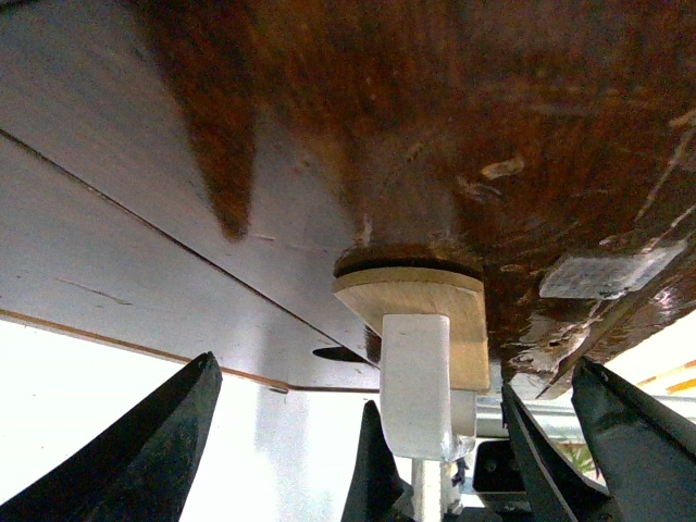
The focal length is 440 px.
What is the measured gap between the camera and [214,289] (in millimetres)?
104

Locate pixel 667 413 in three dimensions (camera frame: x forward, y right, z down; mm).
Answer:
(78, 58, 27)

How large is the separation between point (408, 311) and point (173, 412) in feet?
0.159

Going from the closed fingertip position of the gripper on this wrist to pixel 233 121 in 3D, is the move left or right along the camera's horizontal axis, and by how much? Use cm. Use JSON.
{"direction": "left", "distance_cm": 2.3}

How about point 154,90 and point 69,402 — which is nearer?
point 154,90

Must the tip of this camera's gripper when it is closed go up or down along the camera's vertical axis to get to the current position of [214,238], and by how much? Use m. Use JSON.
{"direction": "up", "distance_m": 0.026}

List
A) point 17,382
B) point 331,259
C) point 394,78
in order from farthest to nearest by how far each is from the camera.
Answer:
point 17,382 → point 331,259 → point 394,78

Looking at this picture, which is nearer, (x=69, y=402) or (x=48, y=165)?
(x=48, y=165)

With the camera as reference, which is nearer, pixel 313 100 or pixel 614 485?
pixel 313 100

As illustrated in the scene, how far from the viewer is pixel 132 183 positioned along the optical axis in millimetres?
64

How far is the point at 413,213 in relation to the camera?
63mm

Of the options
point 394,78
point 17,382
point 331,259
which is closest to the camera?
point 394,78

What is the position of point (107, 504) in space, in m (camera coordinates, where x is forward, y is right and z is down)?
(0.063, -0.035, 0.035)

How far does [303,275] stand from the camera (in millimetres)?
89

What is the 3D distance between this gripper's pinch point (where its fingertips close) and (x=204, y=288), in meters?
0.046

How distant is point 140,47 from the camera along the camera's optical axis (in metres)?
0.046

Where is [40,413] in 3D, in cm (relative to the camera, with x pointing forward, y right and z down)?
(15.9, -11.4, 5.4)

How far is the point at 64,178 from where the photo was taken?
6.4 centimetres

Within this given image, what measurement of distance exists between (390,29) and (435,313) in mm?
58

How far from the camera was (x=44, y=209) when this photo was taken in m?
0.072

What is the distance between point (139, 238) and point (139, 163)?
2.3cm

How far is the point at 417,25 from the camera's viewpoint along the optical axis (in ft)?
0.134

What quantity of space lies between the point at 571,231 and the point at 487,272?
18 millimetres

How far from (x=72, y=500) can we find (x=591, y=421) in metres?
0.095

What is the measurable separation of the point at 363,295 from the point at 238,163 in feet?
0.115

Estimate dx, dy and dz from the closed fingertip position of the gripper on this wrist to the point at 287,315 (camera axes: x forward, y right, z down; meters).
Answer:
(0.019, -0.026, -0.008)

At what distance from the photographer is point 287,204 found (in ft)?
0.211
